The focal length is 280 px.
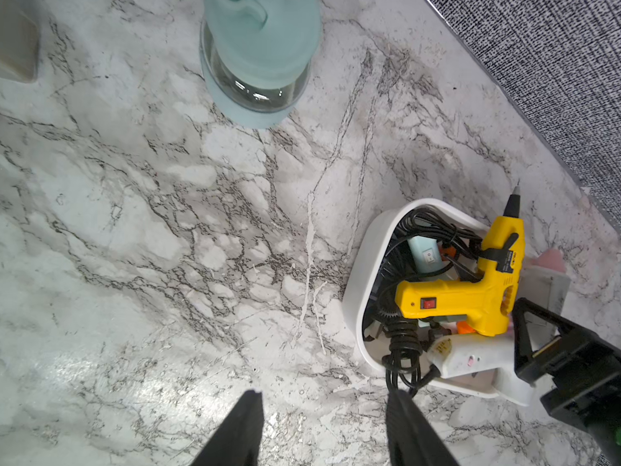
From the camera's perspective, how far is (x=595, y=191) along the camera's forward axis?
0.426m

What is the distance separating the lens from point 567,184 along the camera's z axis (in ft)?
1.327

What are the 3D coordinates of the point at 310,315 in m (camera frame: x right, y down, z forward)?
(0.001, 0.084, 0.303)

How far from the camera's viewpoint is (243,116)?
0.752 ft

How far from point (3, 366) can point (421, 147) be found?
432 mm

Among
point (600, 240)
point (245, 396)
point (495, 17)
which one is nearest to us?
point (245, 396)

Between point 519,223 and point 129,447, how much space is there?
414 millimetres

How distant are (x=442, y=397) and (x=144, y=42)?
0.493 meters

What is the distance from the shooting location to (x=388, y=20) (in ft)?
0.985

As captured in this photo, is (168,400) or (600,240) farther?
(600,240)

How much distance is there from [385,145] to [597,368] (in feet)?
0.829

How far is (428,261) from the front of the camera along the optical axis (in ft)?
0.902

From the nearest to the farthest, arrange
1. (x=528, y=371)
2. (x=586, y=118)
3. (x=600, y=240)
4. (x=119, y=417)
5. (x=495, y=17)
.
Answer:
(x=528, y=371)
(x=119, y=417)
(x=495, y=17)
(x=586, y=118)
(x=600, y=240)

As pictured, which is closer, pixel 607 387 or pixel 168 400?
pixel 607 387

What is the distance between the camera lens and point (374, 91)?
30.2 cm

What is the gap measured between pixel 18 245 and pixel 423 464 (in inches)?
11.93

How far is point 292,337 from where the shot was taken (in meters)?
0.299

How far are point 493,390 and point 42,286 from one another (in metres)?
0.437

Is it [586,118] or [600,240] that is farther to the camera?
[600,240]

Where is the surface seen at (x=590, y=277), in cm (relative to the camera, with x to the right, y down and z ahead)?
(46.3, 6.9, 44.3)

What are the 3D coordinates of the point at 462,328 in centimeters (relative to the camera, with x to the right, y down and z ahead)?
(14.2, 8.3, 25.4)

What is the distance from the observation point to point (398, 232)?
27.8 centimetres

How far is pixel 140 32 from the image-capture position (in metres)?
0.237
